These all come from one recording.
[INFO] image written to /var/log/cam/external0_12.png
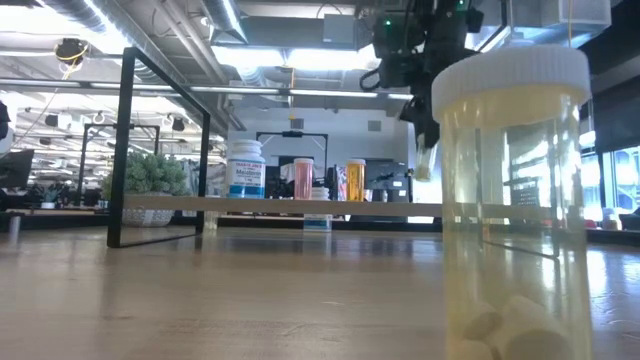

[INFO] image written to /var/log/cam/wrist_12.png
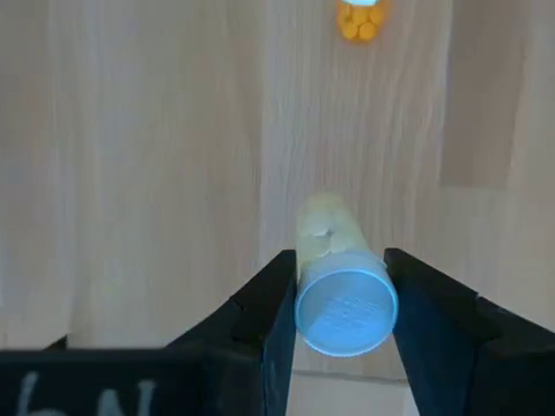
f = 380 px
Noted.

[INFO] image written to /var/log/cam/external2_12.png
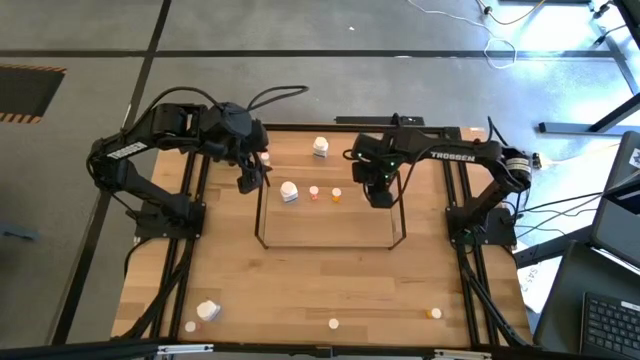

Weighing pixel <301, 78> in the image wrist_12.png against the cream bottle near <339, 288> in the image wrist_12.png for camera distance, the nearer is the cream bottle near <339, 288> in the image wrist_12.png.
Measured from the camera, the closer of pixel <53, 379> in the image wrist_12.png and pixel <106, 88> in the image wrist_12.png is pixel <53, 379> in the image wrist_12.png.
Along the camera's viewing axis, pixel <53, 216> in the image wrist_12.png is 26.6 cm out.
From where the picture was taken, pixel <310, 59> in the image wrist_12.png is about 18.0 cm away.
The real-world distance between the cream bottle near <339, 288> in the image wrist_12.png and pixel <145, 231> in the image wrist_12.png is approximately 14.7 cm.
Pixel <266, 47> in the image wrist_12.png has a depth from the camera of 18.3 cm.
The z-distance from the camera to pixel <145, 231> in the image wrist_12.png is 20.8 cm.
